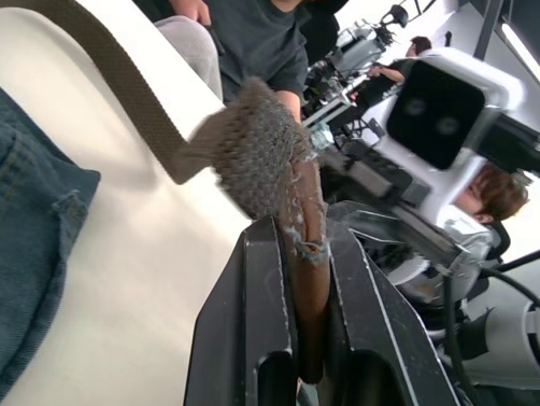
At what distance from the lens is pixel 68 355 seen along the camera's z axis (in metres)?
0.197

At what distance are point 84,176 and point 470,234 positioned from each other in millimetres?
225

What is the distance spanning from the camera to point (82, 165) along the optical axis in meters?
0.282

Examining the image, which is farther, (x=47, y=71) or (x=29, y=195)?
(x=47, y=71)

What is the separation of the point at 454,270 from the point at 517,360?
5.52 inches

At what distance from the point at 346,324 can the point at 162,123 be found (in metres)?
0.317

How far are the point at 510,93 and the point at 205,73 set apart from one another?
23.05 inches

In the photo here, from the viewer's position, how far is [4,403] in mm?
166

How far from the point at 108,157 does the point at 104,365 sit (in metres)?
0.156

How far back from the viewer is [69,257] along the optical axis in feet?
0.758

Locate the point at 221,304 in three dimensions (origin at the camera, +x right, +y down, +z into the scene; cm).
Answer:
(-0.8, 1.6, 6.6)

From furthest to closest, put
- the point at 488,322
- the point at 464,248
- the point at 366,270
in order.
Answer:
the point at 488,322 > the point at 464,248 > the point at 366,270

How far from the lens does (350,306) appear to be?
6.4 centimetres

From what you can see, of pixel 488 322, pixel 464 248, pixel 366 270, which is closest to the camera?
pixel 366 270

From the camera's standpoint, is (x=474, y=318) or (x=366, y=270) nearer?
(x=366, y=270)

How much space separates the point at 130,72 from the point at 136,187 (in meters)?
0.106

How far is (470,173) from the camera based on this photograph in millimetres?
197

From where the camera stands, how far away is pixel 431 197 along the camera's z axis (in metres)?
0.193

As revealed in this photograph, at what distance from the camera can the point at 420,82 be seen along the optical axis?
19.7cm

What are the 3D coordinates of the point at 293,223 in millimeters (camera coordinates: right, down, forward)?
(4, 3, 69)

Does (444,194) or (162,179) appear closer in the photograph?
(444,194)

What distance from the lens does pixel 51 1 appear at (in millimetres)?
325

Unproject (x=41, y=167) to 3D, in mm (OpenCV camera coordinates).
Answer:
(-129, -20, 235)
